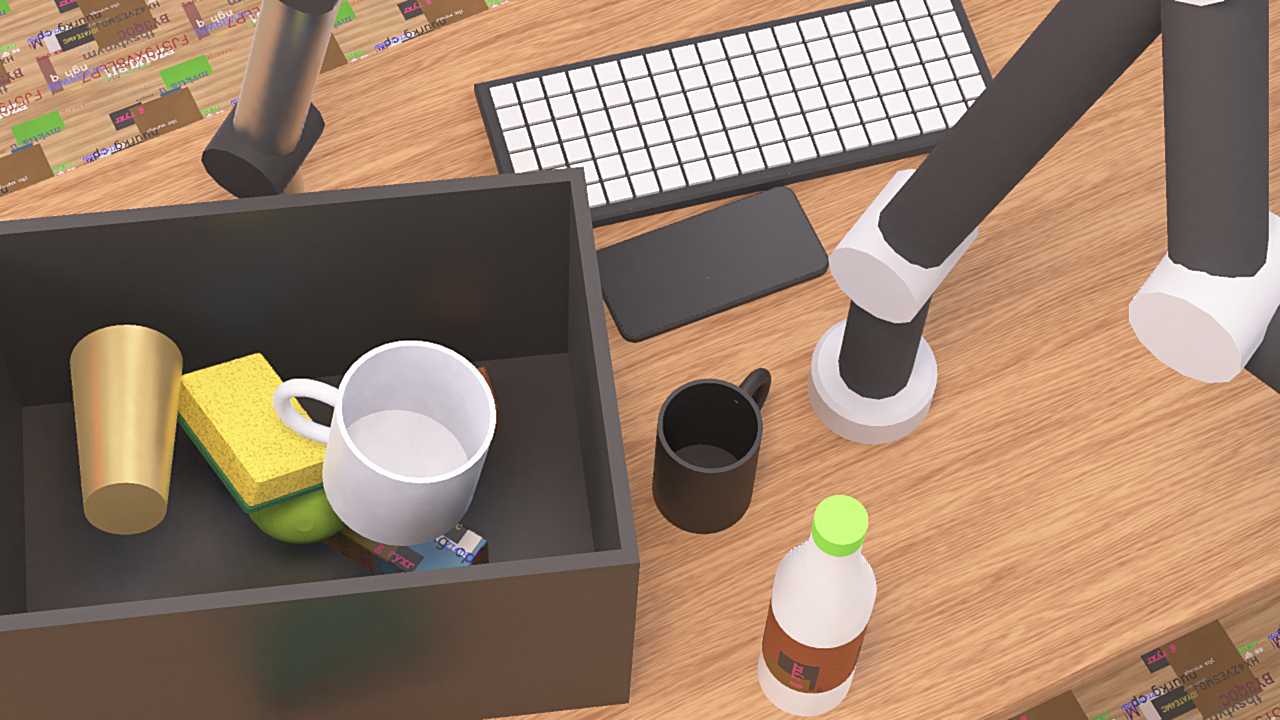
<question>Pick the farther one: the surface at column 633, row 297 or the cup at column 125, row 424.</question>
<answer>the surface at column 633, row 297</answer>
<question>does the camera sit more than 0.7m from the surface at column 567, row 98
(Y/N)</question>
<answer>Y</answer>
<question>What's the distance between the mug at column 711, row 441 and the cup at column 125, row 424? No need to be exact.</question>
<answer>0.4m</answer>
<question>Is the bottle at column 818, row 613 further away from the camera than the surface at column 738, row 204? (Y/N)</question>
<answer>N</answer>
<question>What's the depth of the mug at column 711, row 441 in this frame? No need to be exact.</question>
<answer>1.7m</answer>
<question>Compute the depth of the surface at column 1276, row 195 in camera coordinates. No need to be exact.</question>
<answer>1.8m</answer>
